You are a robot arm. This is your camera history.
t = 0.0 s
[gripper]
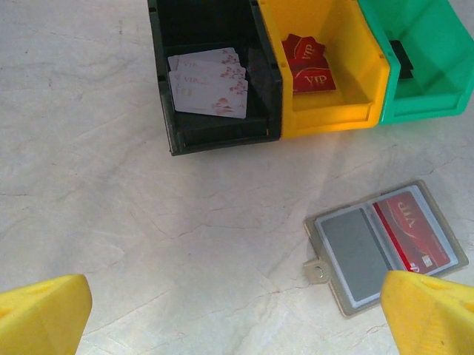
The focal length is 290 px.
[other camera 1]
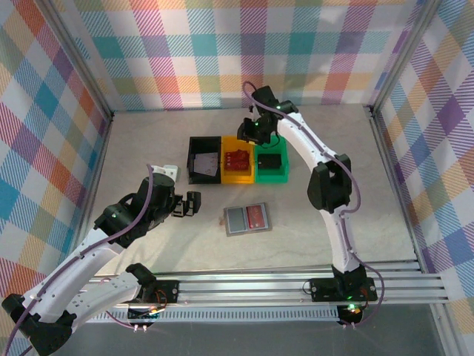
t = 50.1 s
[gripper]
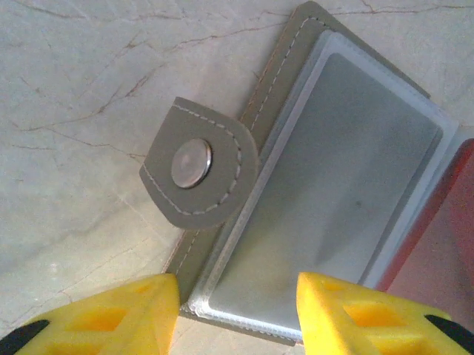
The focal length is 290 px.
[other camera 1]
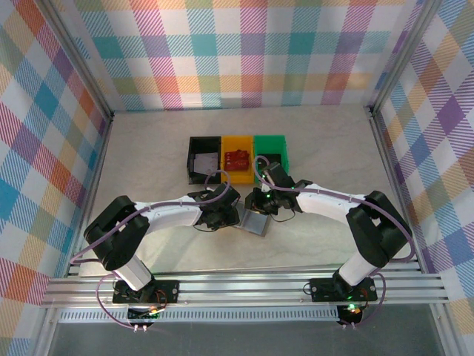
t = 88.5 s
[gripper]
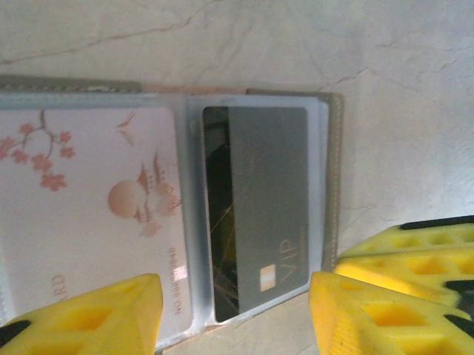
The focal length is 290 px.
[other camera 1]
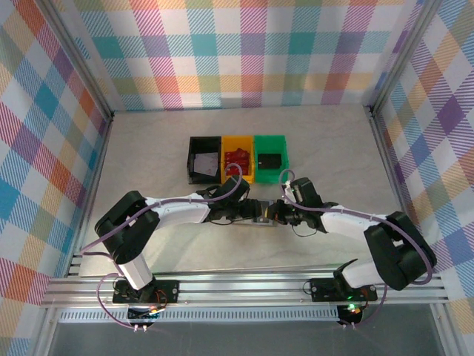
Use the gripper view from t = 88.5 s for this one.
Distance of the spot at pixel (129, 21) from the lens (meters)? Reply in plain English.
The spot at pixel (129, 21) appears at a camera distance of 0.098 metres.
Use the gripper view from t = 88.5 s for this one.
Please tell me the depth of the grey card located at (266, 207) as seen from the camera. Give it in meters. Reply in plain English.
Along the camera's viewing axis, the grey card located at (266, 207) is 0.128 metres out.
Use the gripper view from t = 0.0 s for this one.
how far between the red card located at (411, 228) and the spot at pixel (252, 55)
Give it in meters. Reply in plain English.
The red card located at (411, 228) and the spot at pixel (252, 55) are 0.267 metres apart.
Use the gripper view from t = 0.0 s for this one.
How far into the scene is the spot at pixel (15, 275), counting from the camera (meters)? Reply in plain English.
Along the camera's viewing axis, the spot at pixel (15, 275) is 0.274 metres out.
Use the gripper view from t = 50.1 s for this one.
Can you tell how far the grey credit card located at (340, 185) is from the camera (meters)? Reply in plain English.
The grey credit card located at (340, 185) is at a depth of 0.094 metres.
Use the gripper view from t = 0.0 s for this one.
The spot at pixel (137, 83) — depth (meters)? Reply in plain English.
From where the picture was taken, the spot at pixel (137, 83) is about 0.363 metres away.
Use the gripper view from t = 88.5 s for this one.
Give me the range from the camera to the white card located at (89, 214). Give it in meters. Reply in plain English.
From the lens, the white card located at (89, 214) is about 0.091 metres away.
